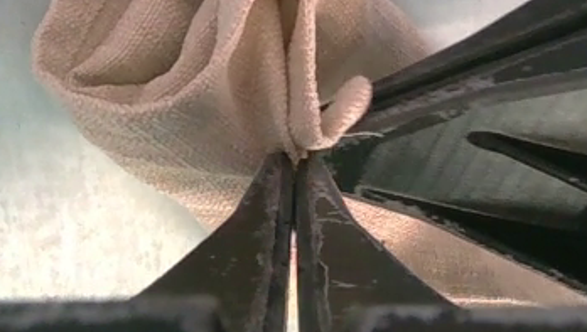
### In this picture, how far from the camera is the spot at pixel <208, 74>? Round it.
13 cm

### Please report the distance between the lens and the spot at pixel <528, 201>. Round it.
16 cm

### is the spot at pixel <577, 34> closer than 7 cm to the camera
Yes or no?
no

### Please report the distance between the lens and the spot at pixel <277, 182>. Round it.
12 cm

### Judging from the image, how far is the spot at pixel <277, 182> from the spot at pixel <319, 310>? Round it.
5 cm

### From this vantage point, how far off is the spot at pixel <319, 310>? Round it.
8 cm

